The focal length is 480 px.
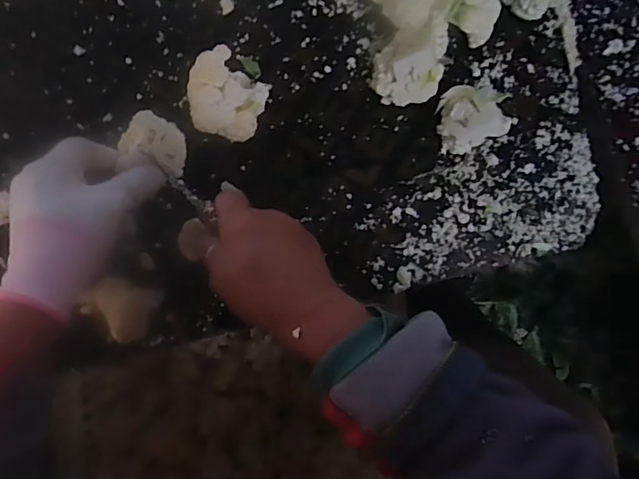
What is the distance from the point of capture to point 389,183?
43.5 cm

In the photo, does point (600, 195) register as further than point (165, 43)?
Yes

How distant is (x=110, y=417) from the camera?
523 millimetres

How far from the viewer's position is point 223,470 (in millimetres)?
520

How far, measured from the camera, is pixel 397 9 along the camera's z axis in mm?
398

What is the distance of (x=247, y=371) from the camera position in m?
0.567

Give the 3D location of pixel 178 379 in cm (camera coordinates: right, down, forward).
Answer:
(-15.8, 15.5, 53.1)

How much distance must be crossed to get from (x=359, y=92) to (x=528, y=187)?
0.589ft

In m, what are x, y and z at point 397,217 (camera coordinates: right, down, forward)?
(0.068, -0.019, 0.432)

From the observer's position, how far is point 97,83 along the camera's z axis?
40.0 cm

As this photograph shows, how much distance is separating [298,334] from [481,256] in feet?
0.744

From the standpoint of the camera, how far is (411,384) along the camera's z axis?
27.3cm

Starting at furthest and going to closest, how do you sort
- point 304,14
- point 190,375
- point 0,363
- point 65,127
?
1. point 190,375
2. point 304,14
3. point 65,127
4. point 0,363

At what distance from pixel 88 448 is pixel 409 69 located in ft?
1.580

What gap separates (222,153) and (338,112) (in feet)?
0.358

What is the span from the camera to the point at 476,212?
0.446 m

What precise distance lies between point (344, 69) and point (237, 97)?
0.112m

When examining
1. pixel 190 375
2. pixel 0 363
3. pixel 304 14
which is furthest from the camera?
pixel 190 375

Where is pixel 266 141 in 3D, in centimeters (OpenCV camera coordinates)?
(-4.6, -8.5, 42.0)

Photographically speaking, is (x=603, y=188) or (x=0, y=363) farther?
(x=603, y=188)

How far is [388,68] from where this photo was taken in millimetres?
414

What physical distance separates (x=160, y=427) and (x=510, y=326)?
0.571 meters
